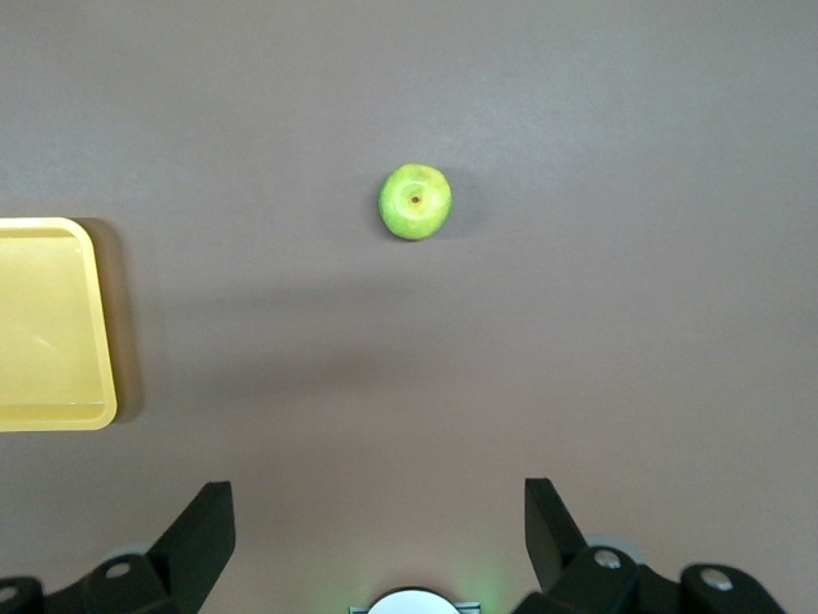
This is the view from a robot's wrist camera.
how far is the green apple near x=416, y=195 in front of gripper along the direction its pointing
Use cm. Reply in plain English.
The approach-axis offset between the TCP and the green apple near x=416, y=195 is 37.0 cm.
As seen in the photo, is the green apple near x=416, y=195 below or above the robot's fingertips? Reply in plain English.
The green apple near x=416, y=195 appears above the robot's fingertips in the photo.
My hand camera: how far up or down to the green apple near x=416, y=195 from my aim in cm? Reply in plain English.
The vertical component of the green apple near x=416, y=195's offset from the gripper axis, in the wrist image, is 13.6 cm up.
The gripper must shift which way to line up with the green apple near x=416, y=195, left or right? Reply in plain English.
Aligning the TCP with the green apple near x=416, y=195 requires a shift to the right.
